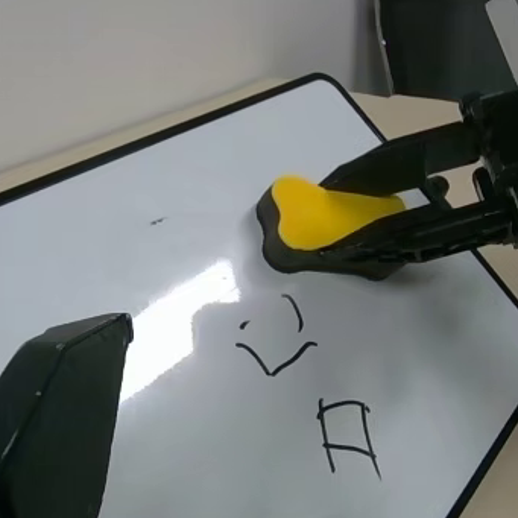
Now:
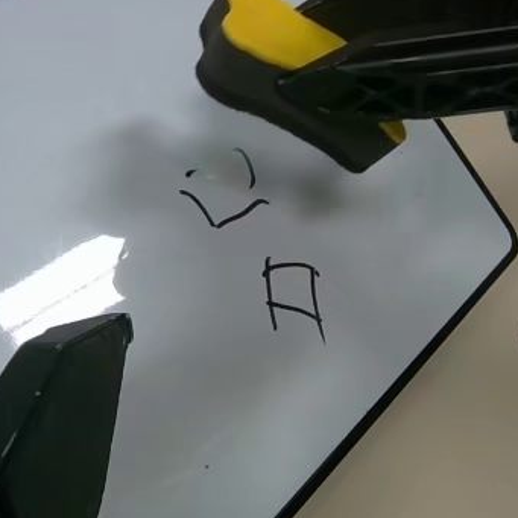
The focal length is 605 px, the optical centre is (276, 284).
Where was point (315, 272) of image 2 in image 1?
[365, 408]
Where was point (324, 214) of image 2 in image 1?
[369, 349]
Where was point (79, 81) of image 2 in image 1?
[141, 249]
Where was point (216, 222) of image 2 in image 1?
[270, 370]
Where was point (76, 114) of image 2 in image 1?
[140, 281]
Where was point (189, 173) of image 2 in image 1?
[243, 325]
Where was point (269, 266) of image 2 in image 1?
[322, 408]
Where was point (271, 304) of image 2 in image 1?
[327, 446]
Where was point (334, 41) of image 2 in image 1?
[375, 212]
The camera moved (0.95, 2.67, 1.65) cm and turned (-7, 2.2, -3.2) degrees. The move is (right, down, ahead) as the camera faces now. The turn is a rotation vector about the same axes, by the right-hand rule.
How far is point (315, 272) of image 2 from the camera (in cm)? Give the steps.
In image 1: (365, 408)
Lens distortion: small
With the camera's turn undone = (365, 408) rotated by (7, -2.2, 3.2) degrees = (335, 336)
Parallax in y = 336 - 272 = 64 px
Pixels from centre = 336 - 284 = 52 px
Depth = (focal length * move down - pixels from centre * move ahead) / parallax = (605 * 2.67 - 52 * 1.65) / 64 = (1615.35 - 85.8) / 64 = 1529.55 / 64 = 23.9 cm
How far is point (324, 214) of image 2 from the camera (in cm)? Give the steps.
In image 1: (369, 349)
Lens distortion: small
With the camera's turn undone = (369, 349) rotated by (7, -2.2, 3.2) degrees = (343, 279)
Parallax in y = 279 - 214 = 65 px
Pixels from centre = 279 - 284 = -5 px
Depth = (focal length * move down - pixels from centre * move ahead) / parallax = (605 * 2.67 - (-5) * 1.65) / 65 = (1615.35 - (-8.25)) / 65 = 1623.6 / 65 = 25.0 cm
